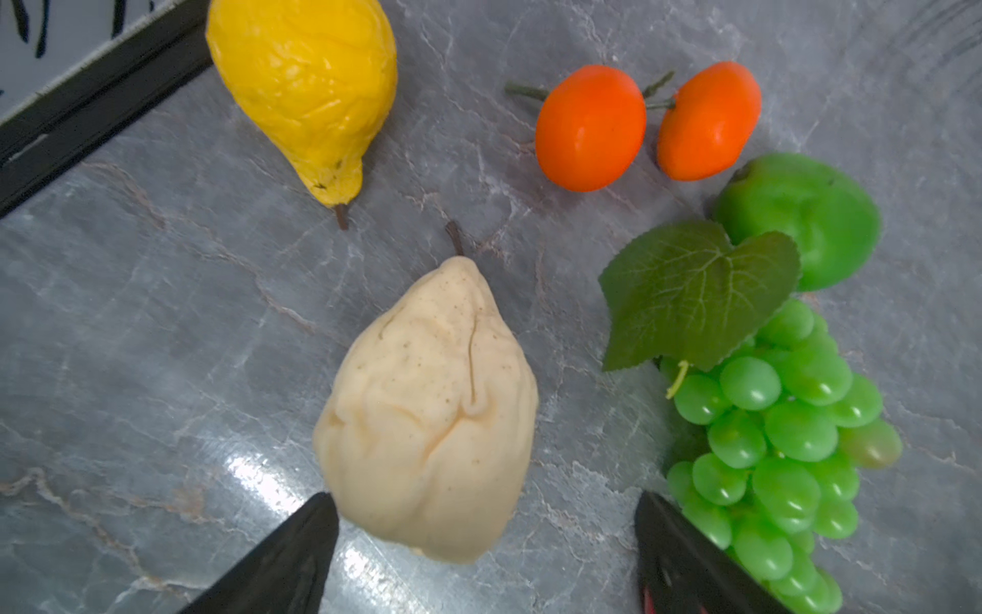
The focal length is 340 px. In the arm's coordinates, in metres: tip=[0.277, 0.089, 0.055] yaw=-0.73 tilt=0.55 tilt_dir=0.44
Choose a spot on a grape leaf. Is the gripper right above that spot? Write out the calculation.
Grape leaf: pixel (693, 292)
Going straight down, the gripper lands at: (455, 445)
Offset right in the picture ≈ 0.089 m
Offset up in the picture ≈ 0.060 m
Picture right, in the arm's axes = (cos(yaw), sin(yaw)) = (cos(-0.73), sin(-0.73)) = (0.745, -0.667)
Picture up, in the arm's axes = (-sin(yaw), cos(yaw)) = (0.667, 0.745)
Move = offset right × picture right + offset up × picture up = 0.089 × (0.745, -0.667) + 0.060 × (0.667, 0.745) = (0.106, -0.015) m
New position = tip + move = (0.277, 0.089) + (0.106, -0.015) = (0.383, 0.074) m
Distance to move = √(0.106² + (-0.015)²) = 0.107 m
Lined up (within 0.02 m)? 0.107 ≥ 0.02, so no
